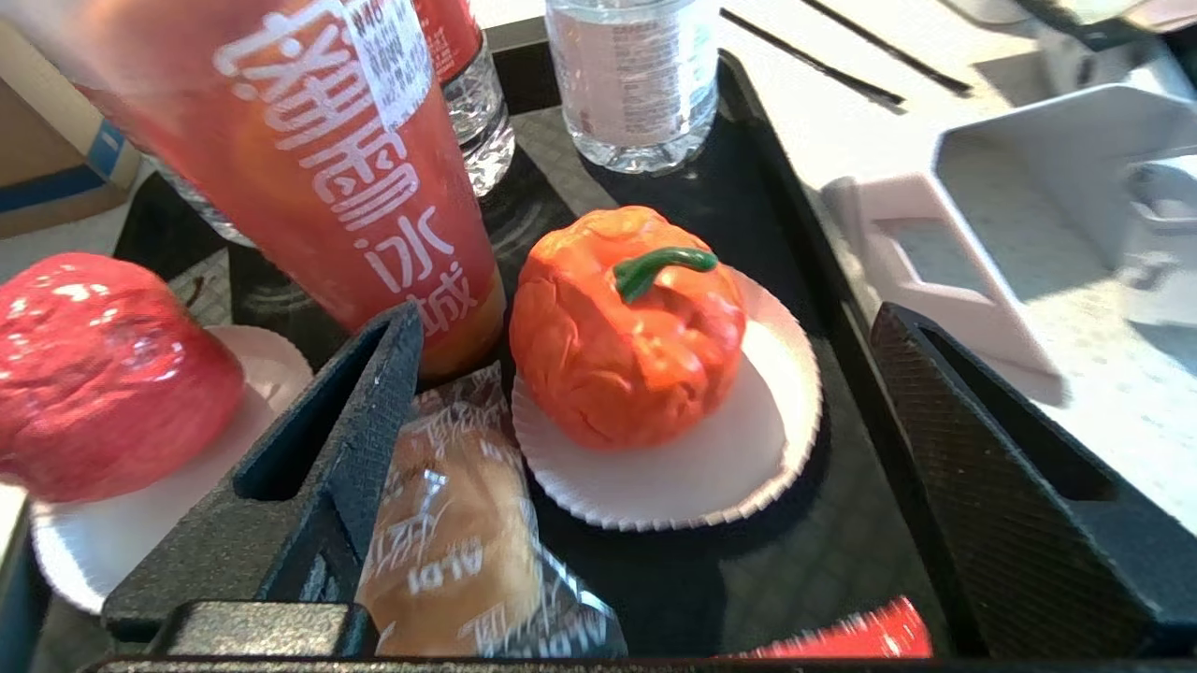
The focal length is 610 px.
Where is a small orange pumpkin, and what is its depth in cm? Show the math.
Location: (629, 319)
Opposite edges: (575, 223), (680, 434)
Apparent size = sqrt((680 - 575)**2 + (434 - 223)**2) = 236 px
Actual size ~ 6.9 cm
Distance from the camera = focal length * actual size / apparent size = 610 * 6.9 / 236 = 17.8 cm
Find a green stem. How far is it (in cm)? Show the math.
Location: (638, 269)
Opposite edges: (616, 286), (705, 250)
Apparent size = sqrt((705 - 616)**2 + (286 - 250)**2) = 96 px
Actual size ~ 2.6 cm
Distance from the camera = focal length * actual size / apparent size = 610 * 2.6 / 96 = 16.5 cm
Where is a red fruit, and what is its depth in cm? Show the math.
Location: (122, 381)
Opposite edges: (122, 262), (122, 494)
Apparent size = 494 - 262 = 232 px
Actual size ~ 7.3 cm
Distance from the camera = focal length * actual size / apparent size = 610 * 7.3 / 232 = 19.2 cm
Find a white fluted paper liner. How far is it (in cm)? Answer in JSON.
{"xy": [696, 482], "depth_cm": 18.9}
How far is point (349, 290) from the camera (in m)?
0.178
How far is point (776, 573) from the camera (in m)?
0.178
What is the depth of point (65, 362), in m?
0.170
